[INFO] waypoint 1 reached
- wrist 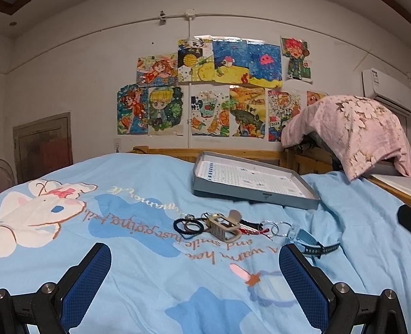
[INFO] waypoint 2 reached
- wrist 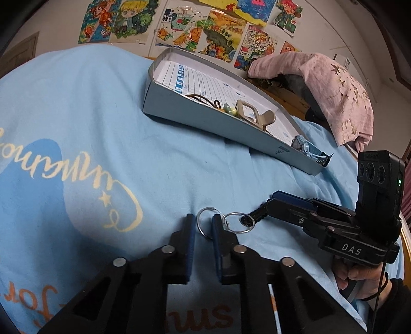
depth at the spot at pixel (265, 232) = 13.4 cm
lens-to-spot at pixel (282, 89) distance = 70.2 cm
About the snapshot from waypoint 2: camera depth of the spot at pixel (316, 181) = 23.3 cm
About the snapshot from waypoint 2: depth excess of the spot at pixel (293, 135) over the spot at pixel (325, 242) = 25.4 cm
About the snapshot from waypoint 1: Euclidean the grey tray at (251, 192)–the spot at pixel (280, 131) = 103.1 cm
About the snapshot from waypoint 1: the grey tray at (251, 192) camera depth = 47.2 cm
